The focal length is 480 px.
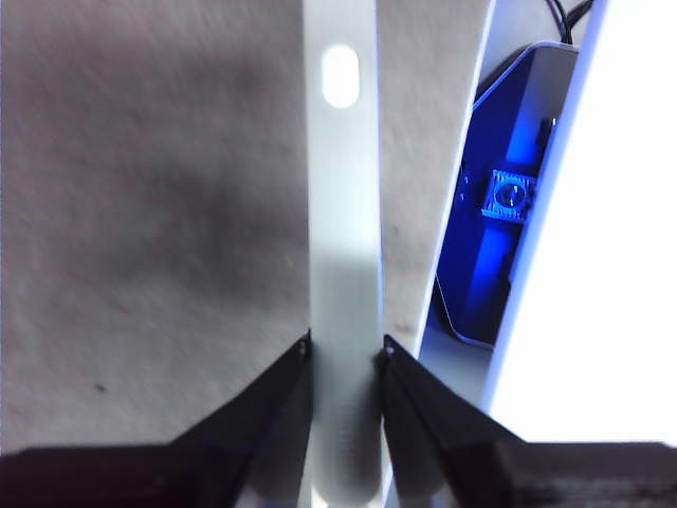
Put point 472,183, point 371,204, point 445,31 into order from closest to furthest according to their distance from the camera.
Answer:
point 371,204 → point 445,31 → point 472,183

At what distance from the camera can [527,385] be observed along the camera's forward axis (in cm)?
23.0

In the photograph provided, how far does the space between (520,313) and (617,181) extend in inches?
2.89

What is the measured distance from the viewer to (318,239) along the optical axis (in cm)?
11.6

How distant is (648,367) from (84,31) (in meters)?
0.312

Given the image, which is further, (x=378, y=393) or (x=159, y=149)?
(x=159, y=149)

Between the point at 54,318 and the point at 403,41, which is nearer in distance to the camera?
the point at 403,41

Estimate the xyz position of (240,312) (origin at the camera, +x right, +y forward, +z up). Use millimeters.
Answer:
(-52, 239, -29)

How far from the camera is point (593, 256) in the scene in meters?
0.222

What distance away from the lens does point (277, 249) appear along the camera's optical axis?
9.21 inches

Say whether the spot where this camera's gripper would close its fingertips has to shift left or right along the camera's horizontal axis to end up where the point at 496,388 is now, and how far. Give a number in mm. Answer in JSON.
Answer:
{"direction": "right", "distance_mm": 73}

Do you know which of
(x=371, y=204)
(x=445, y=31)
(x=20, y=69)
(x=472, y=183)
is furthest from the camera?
(x=472, y=183)

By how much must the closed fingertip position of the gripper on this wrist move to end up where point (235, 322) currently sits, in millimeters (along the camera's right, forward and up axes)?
(-55, 107, -7)

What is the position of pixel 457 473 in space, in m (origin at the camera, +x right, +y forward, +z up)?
(0.016, 0.070, -0.032)

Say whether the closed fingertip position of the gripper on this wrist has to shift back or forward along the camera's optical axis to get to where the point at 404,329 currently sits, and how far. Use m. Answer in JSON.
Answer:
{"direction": "forward", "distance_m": 0.099}

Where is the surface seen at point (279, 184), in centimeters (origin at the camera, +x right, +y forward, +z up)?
(-3.2, 23.1, 3.4)

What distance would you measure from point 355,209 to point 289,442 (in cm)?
5.4

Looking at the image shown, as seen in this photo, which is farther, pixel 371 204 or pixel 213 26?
pixel 213 26

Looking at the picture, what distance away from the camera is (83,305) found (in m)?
0.246

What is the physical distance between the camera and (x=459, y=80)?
0.218 meters

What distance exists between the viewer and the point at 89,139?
0.238m

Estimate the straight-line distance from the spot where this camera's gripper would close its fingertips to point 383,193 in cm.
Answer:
11.1

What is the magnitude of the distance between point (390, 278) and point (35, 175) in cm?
18.6

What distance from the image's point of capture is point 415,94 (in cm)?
22.1

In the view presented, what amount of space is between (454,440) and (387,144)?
167mm

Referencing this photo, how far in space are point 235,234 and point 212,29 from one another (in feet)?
0.318

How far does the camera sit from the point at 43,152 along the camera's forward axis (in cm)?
24.1
